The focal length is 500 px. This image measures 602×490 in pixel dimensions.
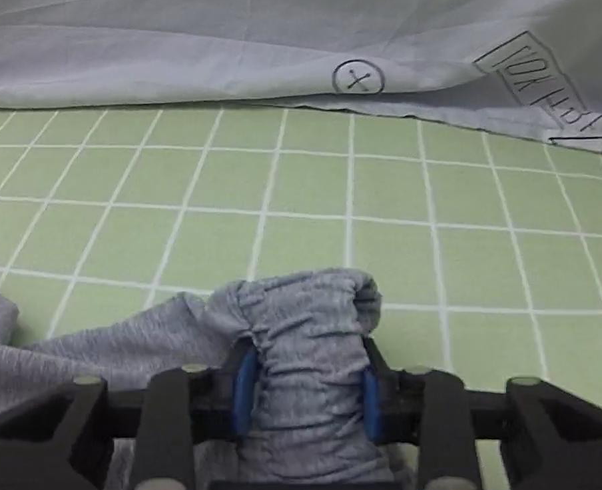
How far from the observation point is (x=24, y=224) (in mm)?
220

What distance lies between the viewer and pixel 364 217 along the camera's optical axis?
0.22 m

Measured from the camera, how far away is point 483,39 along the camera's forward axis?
9.58 inches

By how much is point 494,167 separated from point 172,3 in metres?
0.21

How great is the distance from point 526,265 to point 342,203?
8.8cm

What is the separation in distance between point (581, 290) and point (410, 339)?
8.3cm

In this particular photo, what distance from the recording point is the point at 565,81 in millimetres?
247

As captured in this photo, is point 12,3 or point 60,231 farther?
point 12,3

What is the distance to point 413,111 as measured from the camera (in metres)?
0.27

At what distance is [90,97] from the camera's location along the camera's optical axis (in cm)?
28.5

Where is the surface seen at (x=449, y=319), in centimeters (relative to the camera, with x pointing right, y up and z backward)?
(5.7, -2.9, -18.4)

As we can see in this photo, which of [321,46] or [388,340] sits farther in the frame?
[321,46]

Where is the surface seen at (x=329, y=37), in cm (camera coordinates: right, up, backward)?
(1.6, 11.9, -26.8)

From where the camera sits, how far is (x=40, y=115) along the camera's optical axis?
289mm

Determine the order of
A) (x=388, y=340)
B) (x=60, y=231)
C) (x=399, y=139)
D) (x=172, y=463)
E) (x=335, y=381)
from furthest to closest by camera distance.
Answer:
(x=399, y=139)
(x=60, y=231)
(x=388, y=340)
(x=335, y=381)
(x=172, y=463)

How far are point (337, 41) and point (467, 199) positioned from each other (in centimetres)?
11.9

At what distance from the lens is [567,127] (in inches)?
10.18

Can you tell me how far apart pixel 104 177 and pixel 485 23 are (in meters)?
0.22

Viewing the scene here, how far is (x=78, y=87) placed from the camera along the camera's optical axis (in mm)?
286

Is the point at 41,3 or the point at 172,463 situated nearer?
the point at 172,463

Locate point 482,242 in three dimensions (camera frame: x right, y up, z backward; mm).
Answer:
(80, 1, -210)

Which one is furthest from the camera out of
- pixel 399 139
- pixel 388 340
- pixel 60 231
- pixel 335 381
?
pixel 399 139

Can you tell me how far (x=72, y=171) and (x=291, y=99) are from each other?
0.430ft
